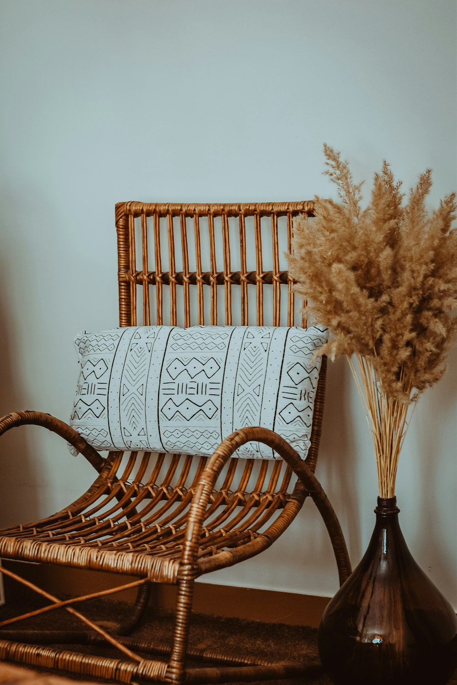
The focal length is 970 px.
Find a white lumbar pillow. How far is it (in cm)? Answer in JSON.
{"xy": [196, 385], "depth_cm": 229.3}
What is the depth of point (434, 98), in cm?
237.9
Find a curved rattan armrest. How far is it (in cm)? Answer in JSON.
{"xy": [295, 467], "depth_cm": 211.7}
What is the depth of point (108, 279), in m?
2.704
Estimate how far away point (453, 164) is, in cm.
237.2
